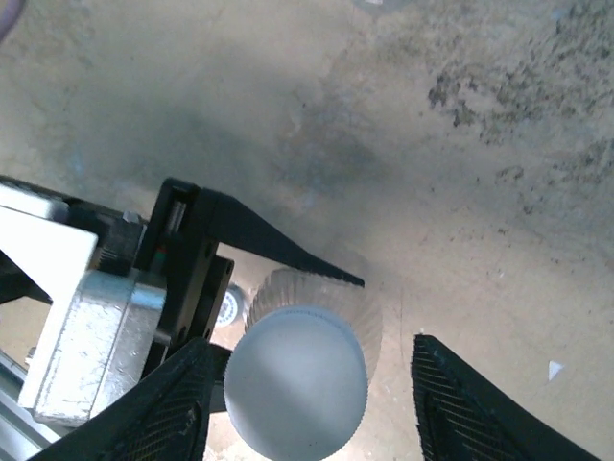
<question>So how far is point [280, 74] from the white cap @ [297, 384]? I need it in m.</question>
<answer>0.298 metres</answer>
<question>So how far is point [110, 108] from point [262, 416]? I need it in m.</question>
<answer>0.351 metres</answer>
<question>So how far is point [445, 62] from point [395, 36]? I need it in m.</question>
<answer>0.049 metres</answer>
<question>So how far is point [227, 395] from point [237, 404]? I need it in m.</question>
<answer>0.004 metres</answer>
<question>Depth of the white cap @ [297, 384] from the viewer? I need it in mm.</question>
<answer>96 millimetres</answer>
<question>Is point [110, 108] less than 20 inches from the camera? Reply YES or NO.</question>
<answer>YES</answer>
